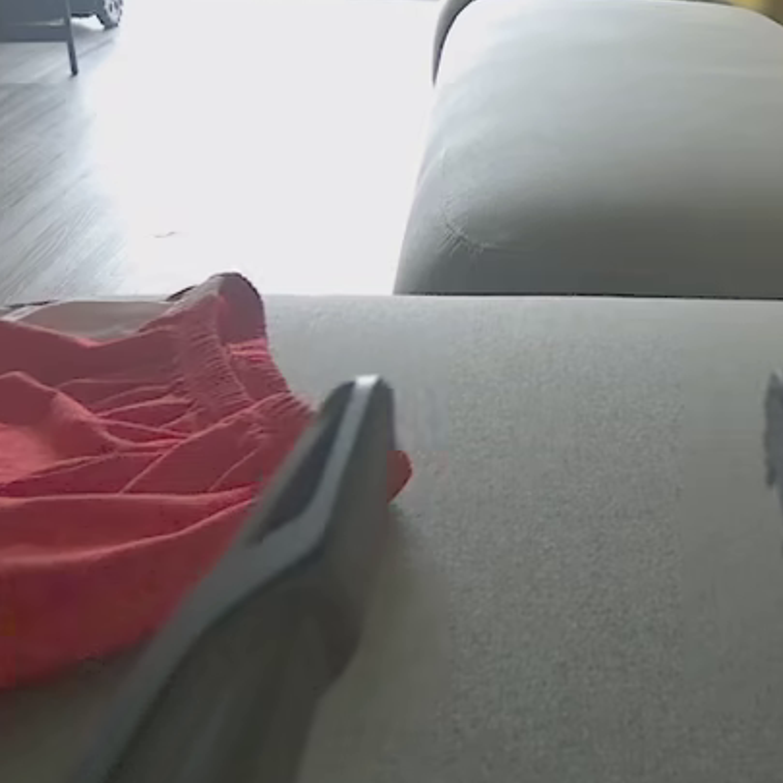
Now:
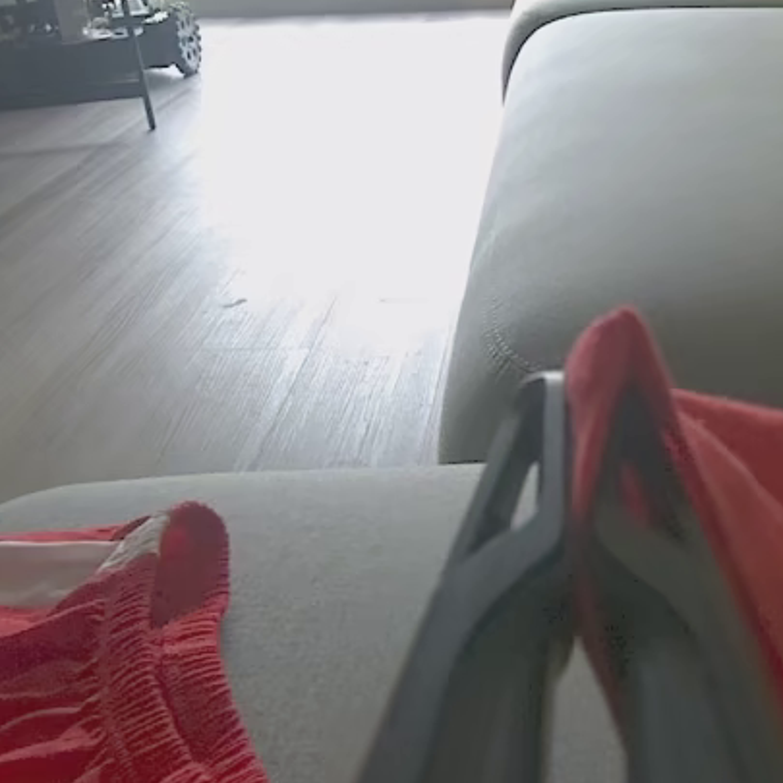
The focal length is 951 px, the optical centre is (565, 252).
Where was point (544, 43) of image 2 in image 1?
[480, 12]
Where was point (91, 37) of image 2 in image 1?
out of view
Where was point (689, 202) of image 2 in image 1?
[612, 132]
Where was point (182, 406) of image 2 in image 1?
hidden
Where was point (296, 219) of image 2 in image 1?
[223, 165]
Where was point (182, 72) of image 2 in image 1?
[102, 23]
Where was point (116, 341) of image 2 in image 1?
[48, 260]
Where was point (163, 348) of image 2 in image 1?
[94, 270]
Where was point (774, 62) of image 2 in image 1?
[687, 41]
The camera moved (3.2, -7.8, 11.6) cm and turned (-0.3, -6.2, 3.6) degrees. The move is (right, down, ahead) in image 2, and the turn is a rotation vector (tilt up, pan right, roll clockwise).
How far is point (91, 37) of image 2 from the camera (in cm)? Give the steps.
Same point in image 1: out of view, so can't triangulate
Estimated depth ≈ 254.7 cm
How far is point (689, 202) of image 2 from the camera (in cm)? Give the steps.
Same point in image 1: (612, 132)
Lens distortion: small
With the camera's turn undone = (612, 132) rotated by (0.3, 6.2, -3.6) degrees = (708, 120)
Disparity in y = 120 - 202 = -82 px
Pixels from centre = 120 - 252 = -132 px
Depth = (focal length × move down - pixels from centre × move ahead) / disparity = (951 × (-7.8) - (-132) × 11.6) / (-82) = (-7417.8 - (-1531.2)) / (-82) = -5886.6 / (-82) = 71.8 cm
